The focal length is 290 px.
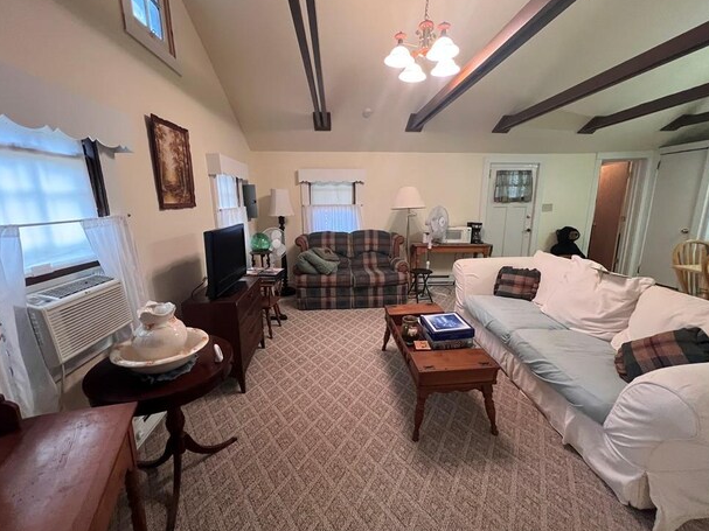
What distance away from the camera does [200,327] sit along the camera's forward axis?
6.70 feet

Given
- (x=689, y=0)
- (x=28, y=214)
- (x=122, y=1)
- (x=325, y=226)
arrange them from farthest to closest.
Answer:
1. (x=325, y=226)
2. (x=689, y=0)
3. (x=122, y=1)
4. (x=28, y=214)

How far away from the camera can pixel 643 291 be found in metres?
1.91

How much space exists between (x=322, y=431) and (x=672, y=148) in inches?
252

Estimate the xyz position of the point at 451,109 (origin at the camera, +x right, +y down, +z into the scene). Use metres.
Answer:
(1.29, -2.09, 3.83)

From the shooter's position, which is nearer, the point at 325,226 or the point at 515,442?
the point at 515,442

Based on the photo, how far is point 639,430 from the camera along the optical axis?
1.25 metres

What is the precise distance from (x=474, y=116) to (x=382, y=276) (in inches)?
101

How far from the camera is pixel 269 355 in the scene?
2.63m

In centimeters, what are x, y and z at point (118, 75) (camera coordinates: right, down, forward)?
(-133, -108, 160)

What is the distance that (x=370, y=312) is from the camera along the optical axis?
3.66 metres

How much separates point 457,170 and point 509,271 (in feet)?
8.19

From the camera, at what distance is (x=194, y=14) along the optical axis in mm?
2448

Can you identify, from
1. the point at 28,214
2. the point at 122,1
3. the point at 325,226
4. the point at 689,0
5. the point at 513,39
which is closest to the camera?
the point at 28,214

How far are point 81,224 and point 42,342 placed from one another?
559mm

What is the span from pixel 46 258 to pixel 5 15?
92 cm

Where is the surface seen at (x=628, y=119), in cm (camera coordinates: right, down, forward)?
(354, -189, 374)

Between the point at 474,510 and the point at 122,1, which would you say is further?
the point at 122,1

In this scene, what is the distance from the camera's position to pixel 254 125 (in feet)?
12.8

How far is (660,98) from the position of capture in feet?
11.6

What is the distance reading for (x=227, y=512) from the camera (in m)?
1.33

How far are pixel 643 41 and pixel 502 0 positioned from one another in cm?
169

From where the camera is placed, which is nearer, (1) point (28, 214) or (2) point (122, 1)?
(1) point (28, 214)
